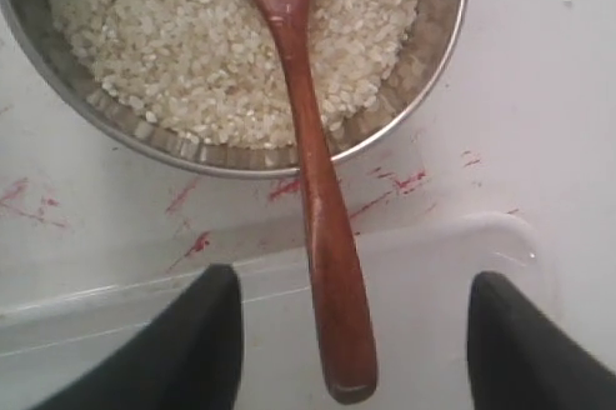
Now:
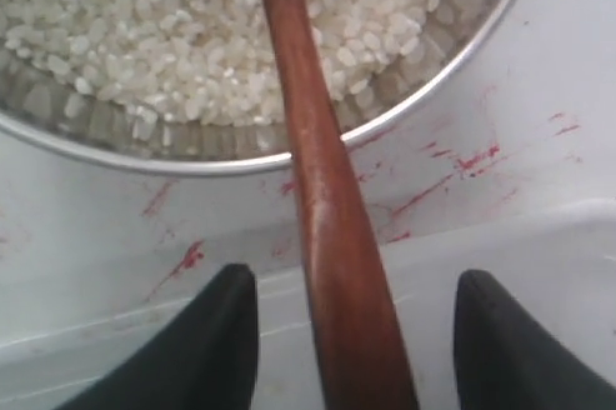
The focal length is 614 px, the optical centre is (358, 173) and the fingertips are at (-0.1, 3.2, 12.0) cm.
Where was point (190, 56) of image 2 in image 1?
[225, 101]
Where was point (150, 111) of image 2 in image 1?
[195, 136]
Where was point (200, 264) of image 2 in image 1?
[207, 249]
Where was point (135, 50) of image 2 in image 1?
[188, 95]
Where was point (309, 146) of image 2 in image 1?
[311, 164]
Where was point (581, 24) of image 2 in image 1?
[486, 89]
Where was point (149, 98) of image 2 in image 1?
[195, 127]
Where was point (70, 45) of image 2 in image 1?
[146, 89]
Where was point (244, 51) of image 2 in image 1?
[261, 100]
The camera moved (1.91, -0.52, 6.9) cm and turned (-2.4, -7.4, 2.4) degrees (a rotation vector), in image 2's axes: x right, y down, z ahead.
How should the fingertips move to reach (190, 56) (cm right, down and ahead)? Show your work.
Match in image 1: (225, 101)
Lens distortion: small
Corrected for the turn = (225, 101) rotated by (2.4, 7.4, -2.4) degrees = (302, 80)
Disparity in x = 302 - 190 = 112 px
Pixels from centre = 302 - 358 = -56 px
Depth = (focal length * move right - pixels from centre * move ahead) / disparity = (614 * 1.91 - (-56) * 6.9) / 112 = (1172.74 - (-386.4)) / 112 = 1559.14 / 112 = 13.9 cm
Right of the camera = (x - centre x) * depth / focal length = (190 - 358) * 13.9 / 614 = -3.8 cm
Down from the camera = (y - centre y) * depth / focal length = (56 - 173) * 13.9 / 614 = -2.6 cm
Offset = (right, down, depth) - fingertips = (-3.8, -2.6, 13.9) - (-0.1, 3.2, 12.0) = (-3.7, -5.8, 1.9) cm
If I closed now, would that point be between the fingertips? no
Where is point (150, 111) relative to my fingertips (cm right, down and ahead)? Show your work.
Match in image 1: (195, 136)
Lens distortion: small
Corrected for the turn = (195, 136) rotated by (2.4, 7.4, -2.4) degrees = (275, 116)
Disparity in x = 275 - 150 = 125 px
Pixels from centre = 275 - 358 = -83 px
Depth = (focal length * move right - pixels from centre * move ahead) / disparity = (614 * 1.91 - (-83) * 6.9) / 125 = (1172.74 - (-572.7)) / 125 = 1745.44 / 125 = 14.0 cm
Right of the camera = (x - centre x) * depth / focal length = (150 - 358) * 14.0 / 614 = -4.7 cm
Down from the camera = (y - centre y) * depth / focal length = (111 - 173) * 14.0 / 614 = -1.4 cm
Offset = (right, down, depth) - fingertips = (-4.7, -1.4, 14.0) - (-0.1, 3.2, 12.0) = (-4.6, -4.6, 2.0) cm
If I closed now, would that point be between the fingertips? no
